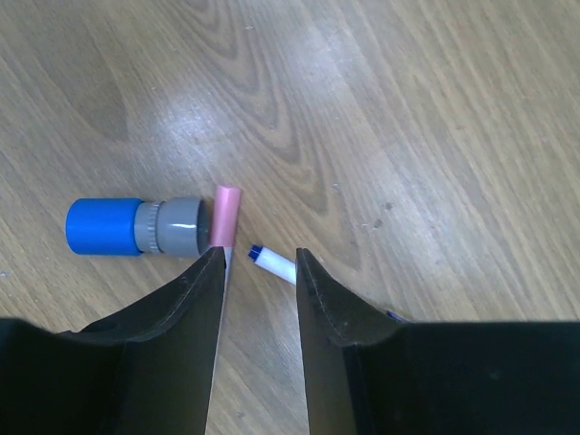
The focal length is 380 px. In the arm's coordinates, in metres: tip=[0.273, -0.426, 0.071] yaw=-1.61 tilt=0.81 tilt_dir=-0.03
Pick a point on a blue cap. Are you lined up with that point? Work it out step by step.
Blue cap: pixel (99, 228)
Spot straight below the gripper: (264, 239)
Gap right in the picture ≈ -0.074 m
Gap up in the picture ≈ 0.009 m
Picture right, in the arm's axes = (cos(yaw), sin(yaw)) = (cos(-1.61), sin(-1.61)) = (-0.039, -0.999)
Picture up, in the arm's axes = (-sin(yaw), cos(yaw)) = (0.999, -0.039)
Move = gap right * picture right + gap up * picture up = -0.074 * (-0.039, -0.999) + 0.009 * (0.999, -0.039) = (0.012, 0.074) m
Target = tip + move = (0.273, -0.426) + (0.012, 0.074) = (0.285, -0.352) m
Distance to move = sqrt(0.012^2 + 0.074^2) = 0.075 m
Lined up (within 0.02 m)? 0.075 >= 0.02, so no
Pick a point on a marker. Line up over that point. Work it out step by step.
Marker: pixel (267, 260)
Spot straight below the gripper: (264, 239)
Gap right in the picture ≈ 0.001 m
Gap up in the picture ≈ -0.010 m
Picture right, in the arm's axes = (cos(yaw), sin(yaw)) = (cos(-1.61), sin(-1.61)) = (-0.039, -0.999)
Picture up, in the arm's axes = (-sin(yaw), cos(yaw)) = (0.999, -0.039)
Move = gap right * picture right + gap up * picture up = 0.001 * (-0.039, -0.999) + (-0.010) * (0.999, -0.039) = (-0.010, -0.001) m
Target = tip + move = (0.273, -0.426) + (-0.010, -0.001) = (0.263, -0.427) m
Distance to move = sqrt((-0.010)^2 + (-0.001)^2) = 0.010 m
Lined up to begin with (within 0.02 m)? 0.010 < 0.02, so yes
